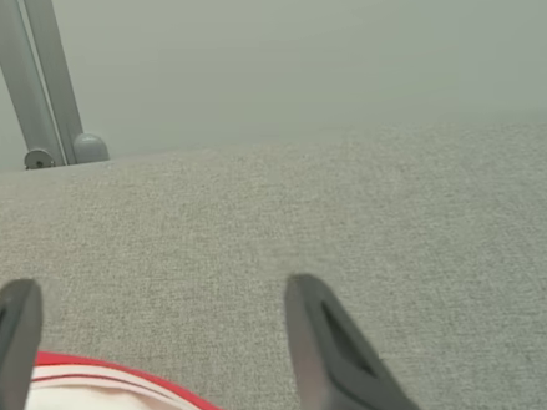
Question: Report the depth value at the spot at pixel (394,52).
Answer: 704 mm.

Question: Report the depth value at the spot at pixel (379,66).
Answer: 711 mm.

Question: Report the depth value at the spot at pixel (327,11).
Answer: 672 mm.

